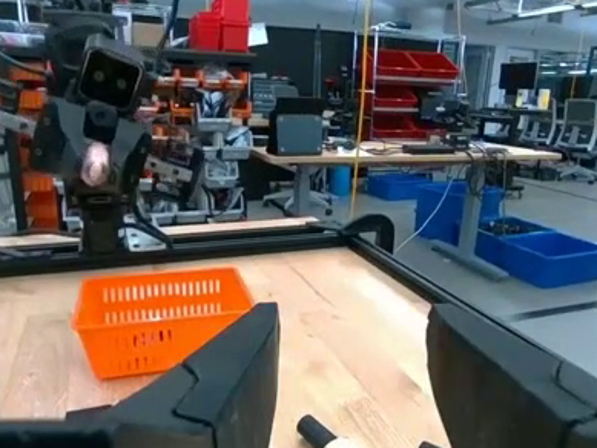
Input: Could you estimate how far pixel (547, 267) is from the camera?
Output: Depth: 2.83 m.
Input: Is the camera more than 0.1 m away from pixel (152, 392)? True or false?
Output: false
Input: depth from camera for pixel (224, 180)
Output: Around 2.37 m.
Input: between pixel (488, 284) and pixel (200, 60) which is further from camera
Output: Probably pixel (488, 284).
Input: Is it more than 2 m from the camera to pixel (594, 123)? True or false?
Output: true
